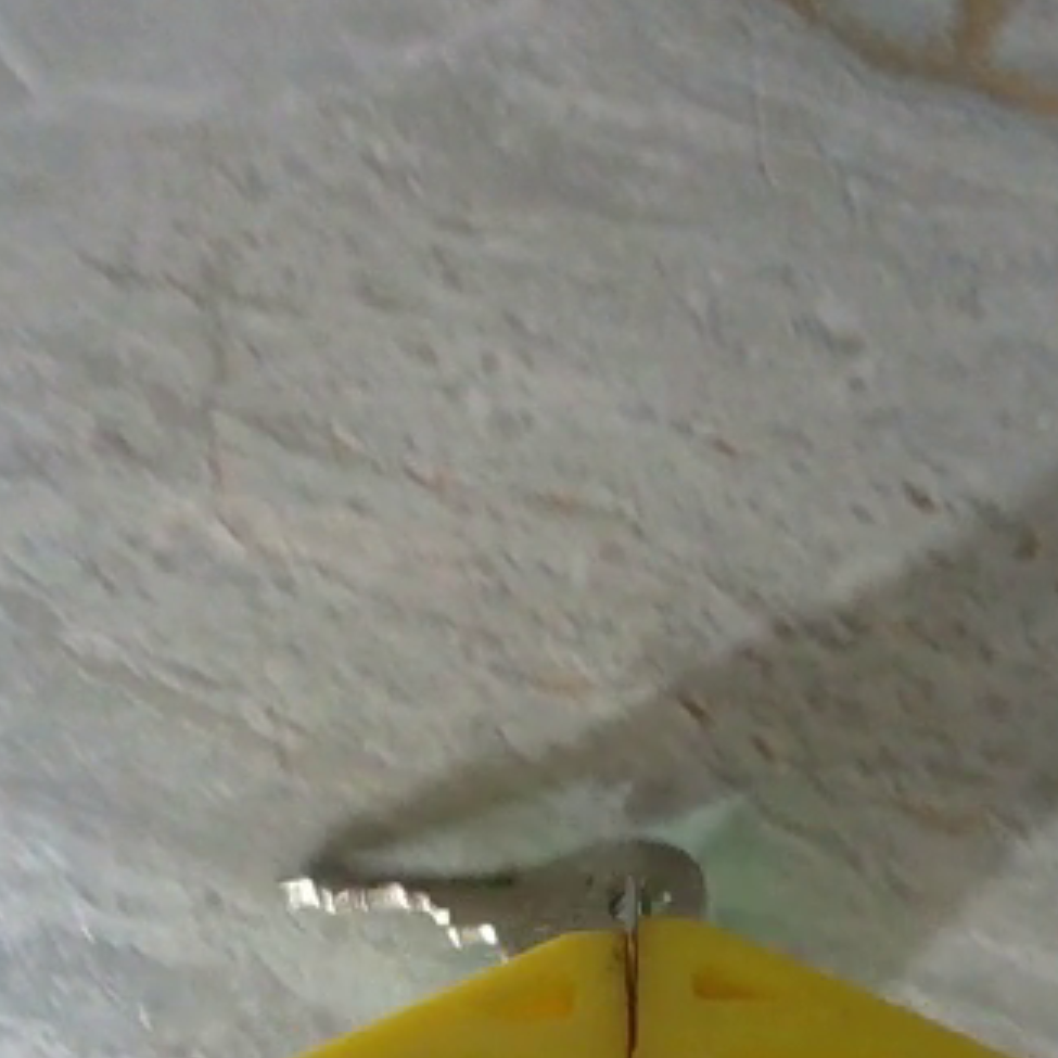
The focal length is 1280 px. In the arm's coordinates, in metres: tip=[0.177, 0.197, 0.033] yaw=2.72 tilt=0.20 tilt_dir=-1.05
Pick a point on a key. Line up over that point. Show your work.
Key: at (489, 896)
Spot straight below the gripper: (668, 826)
Gap right in the picture ≈ -0.018 m
Gap up in the picture ≈ -0.009 m
Picture right, in the arm's axes = (cos(yaw), sin(yaw)) = (cos(2.72), sin(2.72)) = (-0.912, 0.409)
Picture up, in the arm's axes = (-sin(yaw), cos(yaw)) = (-0.409, -0.912)
Move = gap right × picture right + gap up × picture up = -0.018 × (-0.912, 0.409) + (-0.009) × (-0.409, -0.912) = (0.020, 0.001) m
New position = tip + move = (0.177, 0.197) + (0.020, 0.001) = (0.197, 0.198) m
Distance to move = √(0.020² + 0.001²) = 0.02002 m
Lined up already (within 0.02 m)? 0.02002 ≥ 0.02, so no
